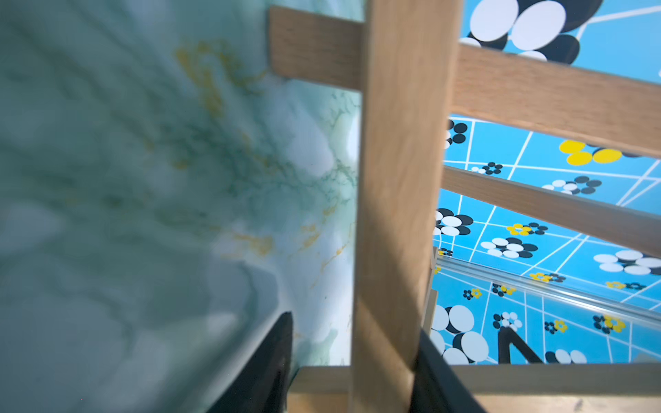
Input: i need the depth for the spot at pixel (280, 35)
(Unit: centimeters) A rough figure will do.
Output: 8
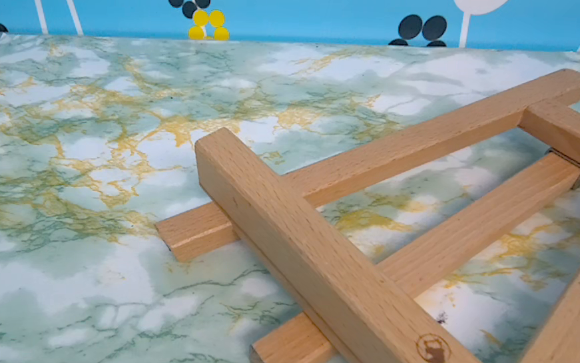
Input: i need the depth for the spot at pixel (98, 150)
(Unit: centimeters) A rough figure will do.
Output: 28
